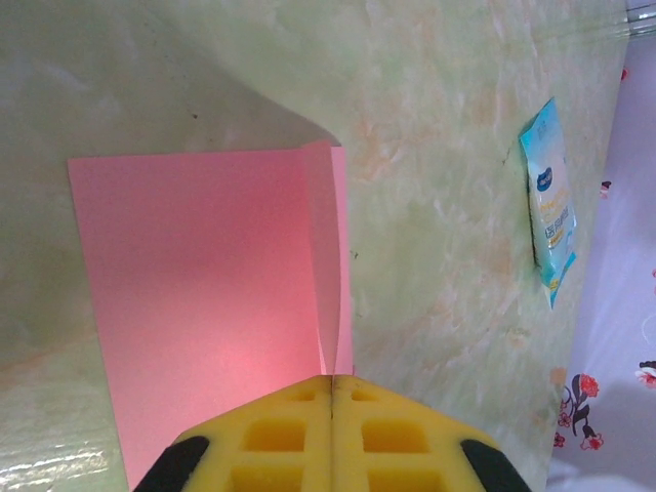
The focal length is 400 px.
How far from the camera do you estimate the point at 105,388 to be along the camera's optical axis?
4.23 inches

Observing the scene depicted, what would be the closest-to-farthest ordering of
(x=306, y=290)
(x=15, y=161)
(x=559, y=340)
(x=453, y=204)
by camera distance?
(x=15, y=161) < (x=306, y=290) < (x=453, y=204) < (x=559, y=340)

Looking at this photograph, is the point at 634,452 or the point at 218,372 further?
the point at 634,452

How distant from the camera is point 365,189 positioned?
17.8 centimetres

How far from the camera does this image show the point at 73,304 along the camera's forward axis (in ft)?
0.326

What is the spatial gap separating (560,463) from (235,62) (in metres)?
0.709

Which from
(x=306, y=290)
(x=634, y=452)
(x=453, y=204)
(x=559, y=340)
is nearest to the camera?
(x=306, y=290)

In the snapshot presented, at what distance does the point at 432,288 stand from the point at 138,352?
0.167 metres

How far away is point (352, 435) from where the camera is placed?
6.5 cm

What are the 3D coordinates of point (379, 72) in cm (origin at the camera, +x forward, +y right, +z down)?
(17.4, 2.2, -7.5)

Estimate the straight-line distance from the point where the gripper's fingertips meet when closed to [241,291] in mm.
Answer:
51

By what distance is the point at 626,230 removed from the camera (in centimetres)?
57.5

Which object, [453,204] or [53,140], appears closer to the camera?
[53,140]

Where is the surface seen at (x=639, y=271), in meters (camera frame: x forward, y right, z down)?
(0.559, 0.436, 0.036)

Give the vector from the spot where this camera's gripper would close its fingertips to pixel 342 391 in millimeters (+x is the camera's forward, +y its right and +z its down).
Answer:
(-15, 2, -1)

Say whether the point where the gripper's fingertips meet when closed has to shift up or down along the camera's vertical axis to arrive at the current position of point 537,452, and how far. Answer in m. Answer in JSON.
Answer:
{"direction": "down", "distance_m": 0.226}

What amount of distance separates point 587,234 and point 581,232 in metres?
0.039

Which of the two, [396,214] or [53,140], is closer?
[53,140]

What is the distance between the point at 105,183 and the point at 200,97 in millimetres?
37

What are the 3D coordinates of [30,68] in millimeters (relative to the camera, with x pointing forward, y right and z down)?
(87, -65, -39)

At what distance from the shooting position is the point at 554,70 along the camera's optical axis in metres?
0.349

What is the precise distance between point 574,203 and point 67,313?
51.2cm

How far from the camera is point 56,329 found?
0.320 ft

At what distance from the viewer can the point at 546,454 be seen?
0.535m

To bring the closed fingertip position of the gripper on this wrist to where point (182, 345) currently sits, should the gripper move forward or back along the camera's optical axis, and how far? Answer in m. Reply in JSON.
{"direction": "forward", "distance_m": 0.026}

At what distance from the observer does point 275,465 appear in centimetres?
5.8
